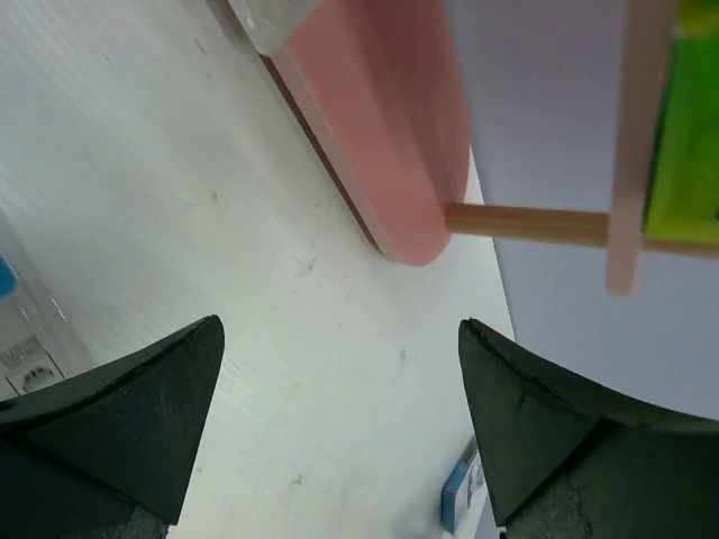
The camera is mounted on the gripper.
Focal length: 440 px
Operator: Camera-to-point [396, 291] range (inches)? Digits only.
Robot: 16.8
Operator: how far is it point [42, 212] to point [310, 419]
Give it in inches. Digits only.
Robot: 9.3
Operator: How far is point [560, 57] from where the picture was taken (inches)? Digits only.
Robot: 15.7
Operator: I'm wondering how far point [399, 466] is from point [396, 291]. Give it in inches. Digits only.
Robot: 8.5
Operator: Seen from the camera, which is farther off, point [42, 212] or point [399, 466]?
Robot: point [399, 466]
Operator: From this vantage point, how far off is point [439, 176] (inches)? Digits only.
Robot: 15.8
